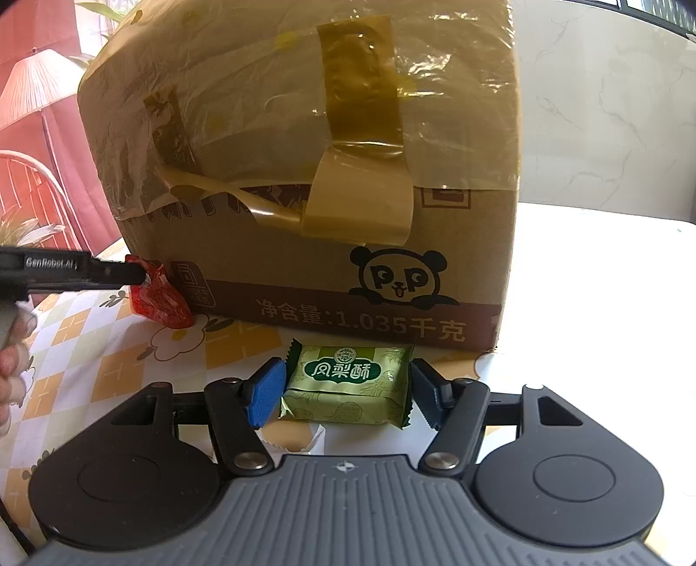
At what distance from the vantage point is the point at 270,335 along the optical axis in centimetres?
22.9

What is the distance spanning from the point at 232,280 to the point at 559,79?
1.417m

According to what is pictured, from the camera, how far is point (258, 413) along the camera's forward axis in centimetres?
9.4

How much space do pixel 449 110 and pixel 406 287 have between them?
0.097m

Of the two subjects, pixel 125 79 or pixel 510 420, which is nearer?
pixel 510 420

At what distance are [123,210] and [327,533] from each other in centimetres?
28.1

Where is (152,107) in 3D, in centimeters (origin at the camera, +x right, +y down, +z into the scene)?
(-12.0, -11.3, 15.2)

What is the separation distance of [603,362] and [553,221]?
0.192m

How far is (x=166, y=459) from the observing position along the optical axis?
0.170 feet

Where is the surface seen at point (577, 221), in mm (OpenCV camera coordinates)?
(248, -73, 281)

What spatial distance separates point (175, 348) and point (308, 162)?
17.6cm

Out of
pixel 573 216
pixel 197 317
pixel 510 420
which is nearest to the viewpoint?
pixel 510 420

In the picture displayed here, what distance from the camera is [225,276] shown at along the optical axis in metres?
0.221

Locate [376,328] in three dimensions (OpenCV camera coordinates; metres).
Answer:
(0.019, 0.025, 0.205)

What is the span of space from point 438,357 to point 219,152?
0.572ft

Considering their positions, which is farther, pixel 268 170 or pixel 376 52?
pixel 268 170

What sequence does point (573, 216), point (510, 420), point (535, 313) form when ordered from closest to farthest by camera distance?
1. point (510, 420)
2. point (535, 313)
3. point (573, 216)

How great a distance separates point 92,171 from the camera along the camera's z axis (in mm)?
456

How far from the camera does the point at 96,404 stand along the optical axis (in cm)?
18.5

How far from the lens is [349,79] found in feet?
0.385

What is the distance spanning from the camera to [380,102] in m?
0.120

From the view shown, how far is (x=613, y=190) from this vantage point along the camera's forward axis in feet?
3.467

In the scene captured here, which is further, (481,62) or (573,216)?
(573,216)
